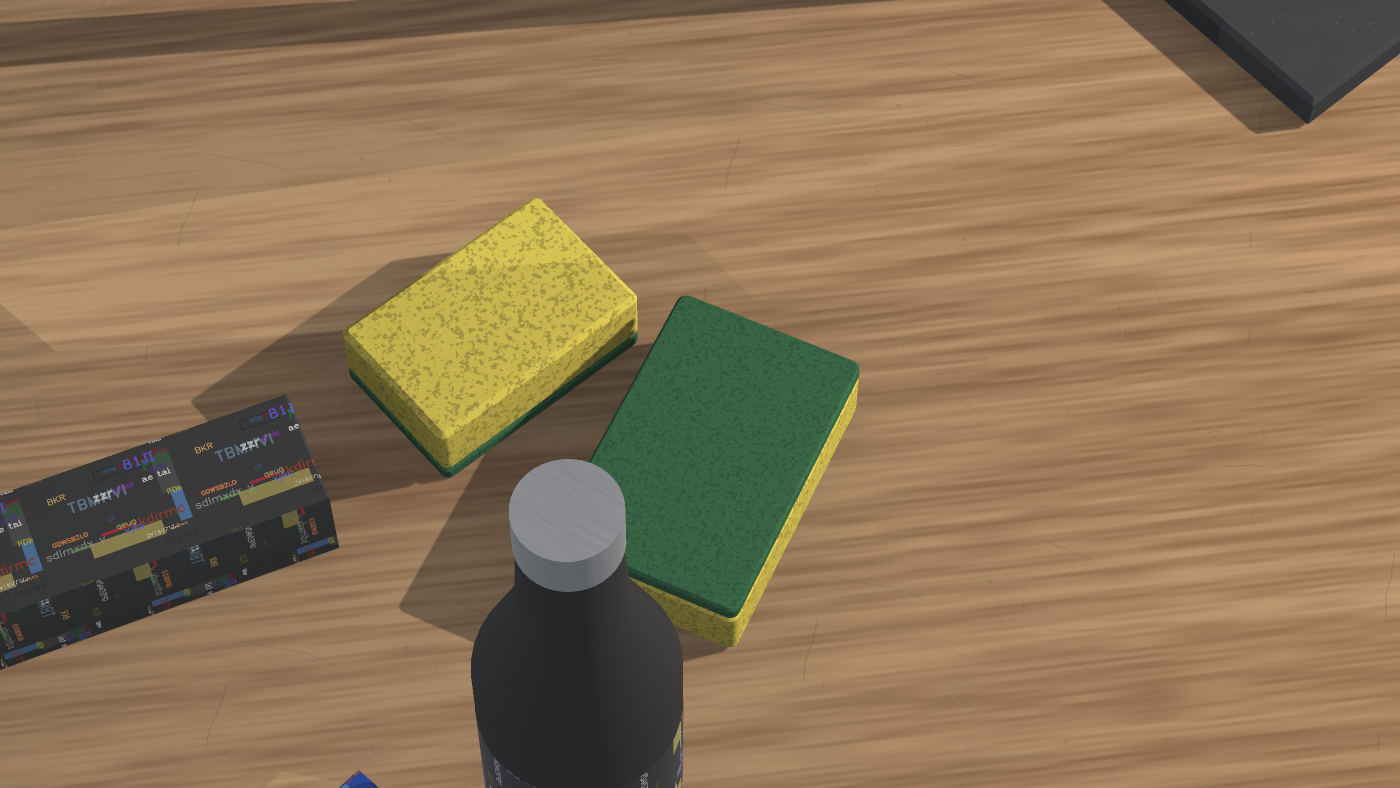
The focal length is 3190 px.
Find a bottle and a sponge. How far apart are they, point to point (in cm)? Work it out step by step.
Bottle: pixel (576, 649), depth ≈ 85.5 cm
Sponge: pixel (721, 459), depth ≈ 105.8 cm
Gap across the image ≈ 6.2 cm
Depth gap = 105.8 − 85.5 = 20.3 cm
Total distance = √(gap across the image² + depth gap²) = √(6.2² + 20.3²) = 21.2 cm
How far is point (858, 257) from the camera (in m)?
1.13
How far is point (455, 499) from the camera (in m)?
1.08
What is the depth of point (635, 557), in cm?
104.0
